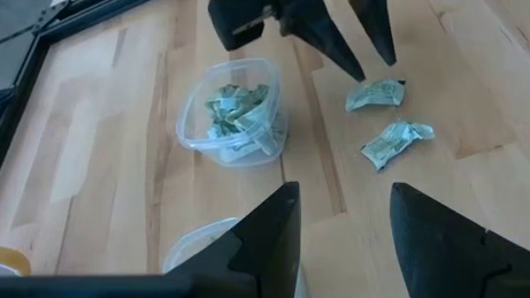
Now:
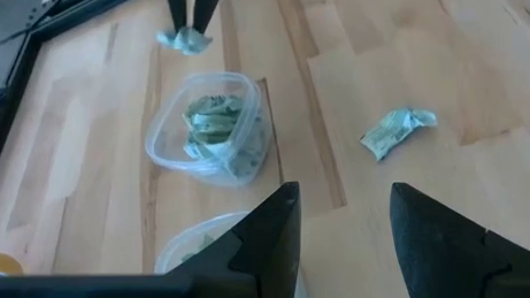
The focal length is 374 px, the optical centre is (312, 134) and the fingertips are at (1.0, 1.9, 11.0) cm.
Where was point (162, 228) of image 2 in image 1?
[167, 229]
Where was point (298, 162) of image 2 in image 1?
[301, 170]
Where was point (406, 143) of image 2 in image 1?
[405, 155]
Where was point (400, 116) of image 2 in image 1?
[400, 129]
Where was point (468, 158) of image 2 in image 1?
[463, 170]
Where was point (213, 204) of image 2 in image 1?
[217, 206]
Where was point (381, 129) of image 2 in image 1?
[381, 140]
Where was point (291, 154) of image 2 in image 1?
[293, 162]
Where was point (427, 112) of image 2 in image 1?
[425, 125]
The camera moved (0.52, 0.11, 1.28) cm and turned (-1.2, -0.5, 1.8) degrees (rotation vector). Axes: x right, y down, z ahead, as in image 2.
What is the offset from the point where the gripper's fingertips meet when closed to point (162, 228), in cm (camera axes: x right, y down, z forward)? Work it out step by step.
Same point in image 1: (167, 229)
Lens distortion: small
Without the rotation = (167, 229) rotated by (1.2, 0.5, -1.8) degrees = (174, 225)
Shift in x = 174 - 162 = 12 px
Pixels from centre = 174 - 312 = -138 px
Depth = (focal length * move right - pixels from centre * move ahead) / shift = (374 * 0.52 - (-138) * 1.28) / 12 = (194.48 - (-176.64)) / 12 = 371.12 / 12 = 30.9 cm
Right of the camera = (x - centre x) * depth / focal length = (162 - 312) * 30.9 / 374 = -12.4 cm
Down from the camera = (y - centre y) * depth / focal length = (228 - 134) * 30.9 / 374 = 7.8 cm
From the fingertips = (right, down, depth) - fingertips = (-12.4, 7.8, 30.9) - (1.0, 1.9, 11.0) = (-13.4, 5.9, 19.9) cm
If I closed now, would that point be between the fingertips? no
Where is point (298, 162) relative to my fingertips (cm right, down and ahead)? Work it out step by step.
Same point in image 1: (301, 170)
Lens distortion: small
Without the rotation = (301, 170) rotated by (1.2, 0.5, -1.8) degrees = (305, 162)
Shift in x = 305 - 298 = 7 px, too small to triangulate
Estimated depth: about 28.6 cm
Right of the camera = (x - centre x) * depth / focal length = (298 - 312) * 28.6 / 374 = -1.1 cm
Down from the camera = (y - centre y) * depth / focal length = (162 - 134) * 28.6 / 374 = 2.1 cm
From the fingertips = (right, down, depth) - fingertips = (-1.1, 2.1, 28.6) - (1.0, 1.9, 11.0) = (-2.1, 0.2, 17.6) cm
If I closed now, would that point be between the fingertips? no
